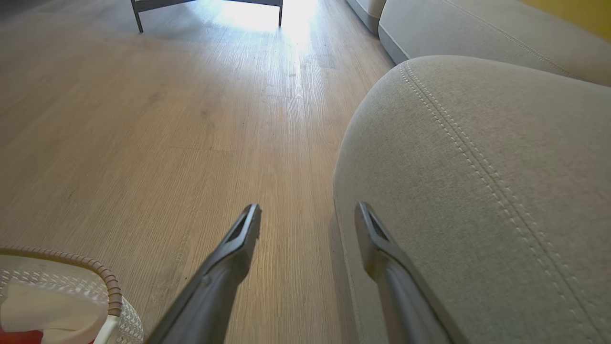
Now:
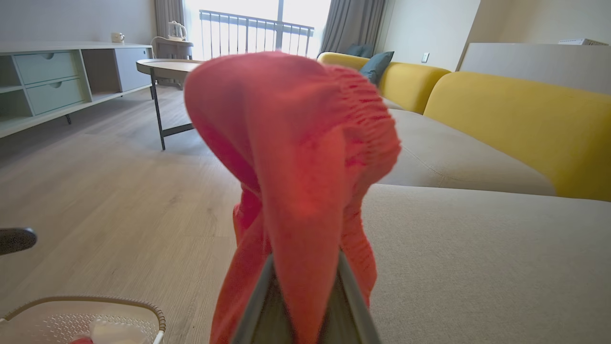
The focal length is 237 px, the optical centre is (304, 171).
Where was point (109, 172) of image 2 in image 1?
[67, 59]
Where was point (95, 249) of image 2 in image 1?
[46, 162]
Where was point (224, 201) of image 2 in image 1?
[224, 101]
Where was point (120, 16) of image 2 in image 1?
out of view
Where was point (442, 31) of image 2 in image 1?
out of view
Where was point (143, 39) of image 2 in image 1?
out of view
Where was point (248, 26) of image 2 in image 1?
out of view
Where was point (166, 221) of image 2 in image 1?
[144, 126]
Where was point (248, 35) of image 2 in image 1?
out of view
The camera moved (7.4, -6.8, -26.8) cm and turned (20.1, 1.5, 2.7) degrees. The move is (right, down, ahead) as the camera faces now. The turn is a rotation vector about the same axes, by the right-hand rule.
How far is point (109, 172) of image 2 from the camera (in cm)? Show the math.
In image 1: (67, 59)
Lens distortion: too large to triangulate
Depth by eye ≈ 113.5 cm
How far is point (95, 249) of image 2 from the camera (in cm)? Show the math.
In image 1: (46, 162)
Lens distortion: too large to triangulate
Depth by eye ≈ 73.4 cm
